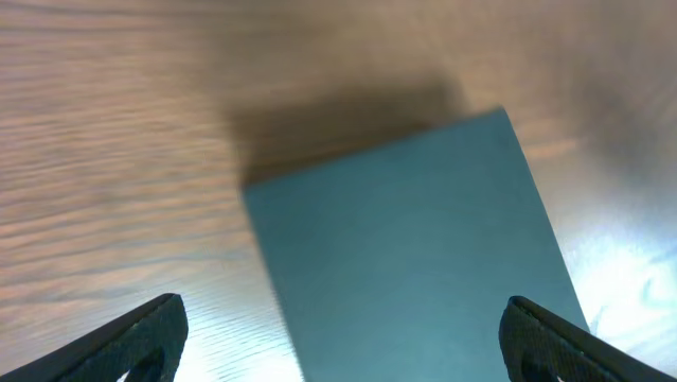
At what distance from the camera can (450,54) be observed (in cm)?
34.4

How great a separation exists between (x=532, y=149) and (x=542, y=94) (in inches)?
2.48

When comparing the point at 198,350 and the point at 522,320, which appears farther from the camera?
the point at 198,350

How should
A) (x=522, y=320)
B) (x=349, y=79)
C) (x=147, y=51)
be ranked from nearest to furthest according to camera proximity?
(x=522, y=320)
(x=147, y=51)
(x=349, y=79)

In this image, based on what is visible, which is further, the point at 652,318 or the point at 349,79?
the point at 652,318

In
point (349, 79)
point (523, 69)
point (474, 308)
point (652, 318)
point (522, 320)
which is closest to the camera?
point (522, 320)

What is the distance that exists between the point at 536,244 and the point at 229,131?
0.252 metres

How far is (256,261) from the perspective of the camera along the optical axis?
0.933 feet

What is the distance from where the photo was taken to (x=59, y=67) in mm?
248

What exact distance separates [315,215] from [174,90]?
0.520 ft

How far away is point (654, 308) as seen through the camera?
42.1cm

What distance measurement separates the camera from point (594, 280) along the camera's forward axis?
0.394 meters

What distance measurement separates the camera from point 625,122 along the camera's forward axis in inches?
16.31

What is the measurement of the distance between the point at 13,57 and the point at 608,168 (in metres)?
0.577

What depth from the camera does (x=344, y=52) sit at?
31.1 centimetres

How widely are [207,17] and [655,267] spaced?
0.574 metres

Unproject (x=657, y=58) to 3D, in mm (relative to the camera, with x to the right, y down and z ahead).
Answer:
(407, -168, 433)

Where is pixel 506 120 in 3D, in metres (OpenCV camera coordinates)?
(0.127, -0.053, 0.258)

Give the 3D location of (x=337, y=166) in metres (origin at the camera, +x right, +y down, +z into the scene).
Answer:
(-0.001, -0.016, 0.220)

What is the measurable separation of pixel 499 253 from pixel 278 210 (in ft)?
0.517

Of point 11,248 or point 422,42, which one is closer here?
point 11,248

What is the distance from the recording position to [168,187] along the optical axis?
266mm

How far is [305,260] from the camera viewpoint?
208 mm
